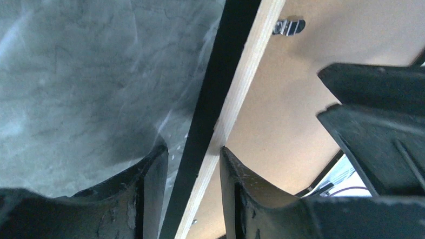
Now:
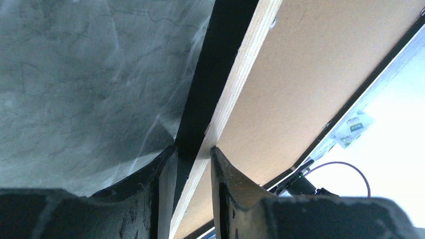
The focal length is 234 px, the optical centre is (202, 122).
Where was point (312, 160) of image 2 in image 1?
[332, 184]
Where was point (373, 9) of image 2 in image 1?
[385, 22]
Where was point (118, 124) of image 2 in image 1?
[133, 114]
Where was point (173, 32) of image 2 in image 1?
[186, 29]
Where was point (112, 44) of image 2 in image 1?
[132, 36]
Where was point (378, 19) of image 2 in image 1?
[391, 33]
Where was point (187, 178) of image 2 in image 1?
[197, 176]
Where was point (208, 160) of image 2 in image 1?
[218, 158]
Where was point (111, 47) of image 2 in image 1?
[131, 39]
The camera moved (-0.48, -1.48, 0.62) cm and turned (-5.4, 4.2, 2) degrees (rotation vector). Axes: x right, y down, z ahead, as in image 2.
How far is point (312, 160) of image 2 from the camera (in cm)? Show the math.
In image 1: (332, 184)
Lens distortion: small
Corrected for the turn = (332, 184) rotated by (5.4, -4.2, -2) degrees = (310, 155)
Parallax in y = 155 - 160 = -5 px, too small to triangulate
Estimated depth ≈ 68.6 cm
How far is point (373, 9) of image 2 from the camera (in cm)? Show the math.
In image 1: (385, 22)
Lens distortion: small
Corrected for the turn = (385, 22) rotated by (5.4, -4.2, -2) degrees = (362, -5)
Parallax in y = -5 - 9 = -14 px
Pixels from centre = -5 - 122 = -127 px
Depth = (focal length * move down - pixels from centre * move ahead) / parallax = (234 * (-1.48) - (-127) * 0.62) / (-14) = (-346.32 - (-78.74)) / (-14) = -267.58 / (-14) = 19.1 cm
